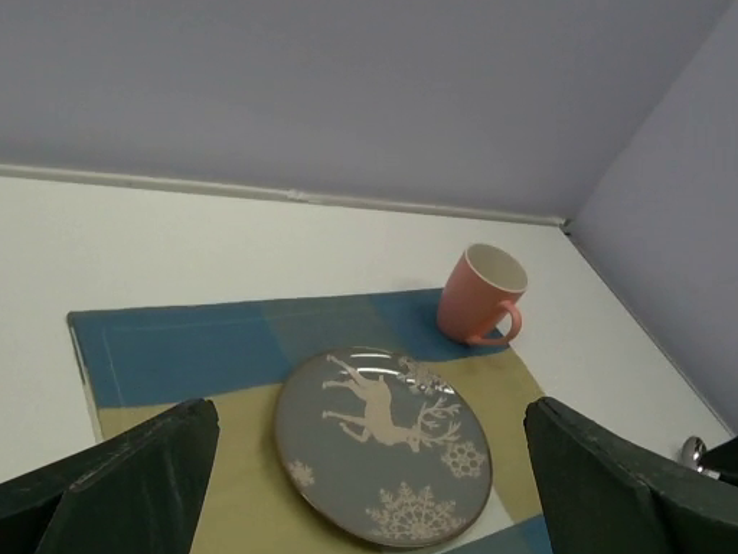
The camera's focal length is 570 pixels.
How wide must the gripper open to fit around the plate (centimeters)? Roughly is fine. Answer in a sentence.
The real width of the plate is roughly 21cm.
